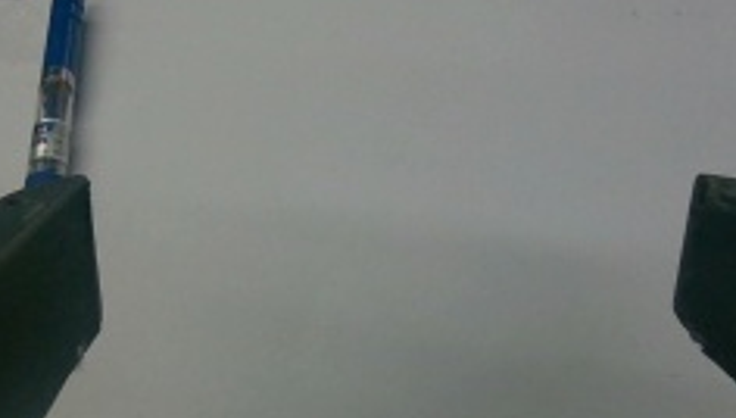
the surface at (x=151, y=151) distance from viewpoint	8.2 in.
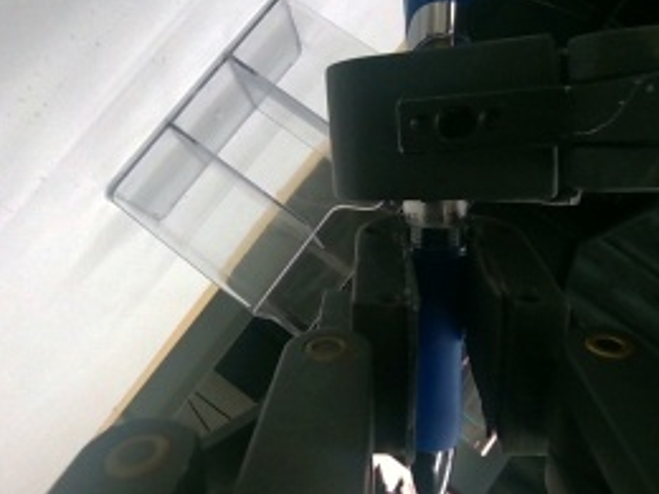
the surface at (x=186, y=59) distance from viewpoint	9.3 in.
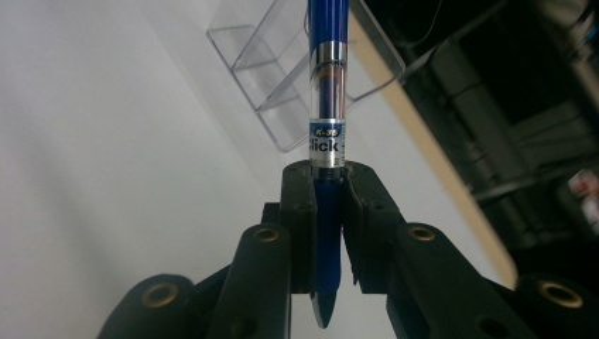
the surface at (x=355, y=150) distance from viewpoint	12.4 in.
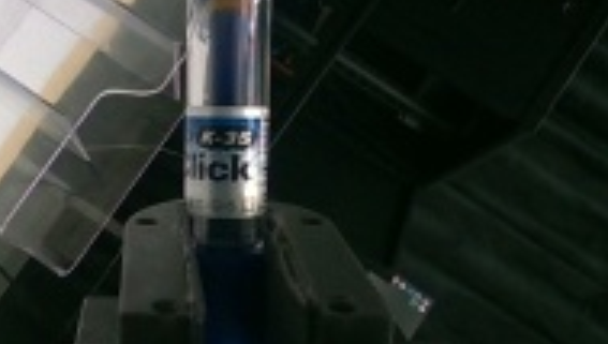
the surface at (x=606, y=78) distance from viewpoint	93.0 in.
